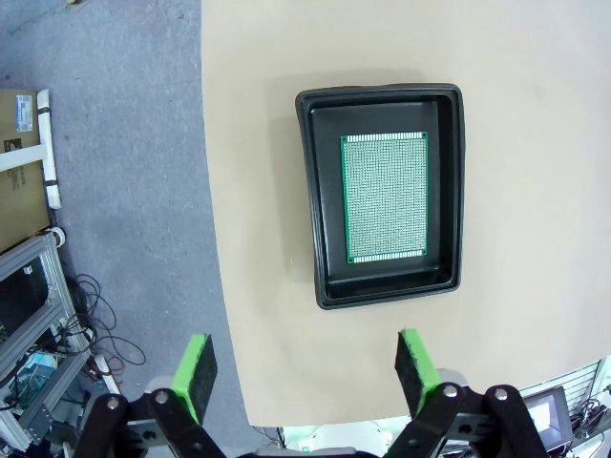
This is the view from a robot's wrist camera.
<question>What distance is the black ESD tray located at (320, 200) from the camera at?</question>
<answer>~0.293 metres</answer>
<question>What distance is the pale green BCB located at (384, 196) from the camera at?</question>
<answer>~0.305 metres</answer>
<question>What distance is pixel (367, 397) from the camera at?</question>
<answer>~0.391 metres</answer>
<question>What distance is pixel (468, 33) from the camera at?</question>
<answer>~0.257 metres</answer>
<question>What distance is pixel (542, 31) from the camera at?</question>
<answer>~0.251 metres</answer>
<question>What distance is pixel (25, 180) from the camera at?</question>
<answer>~1.001 metres</answer>
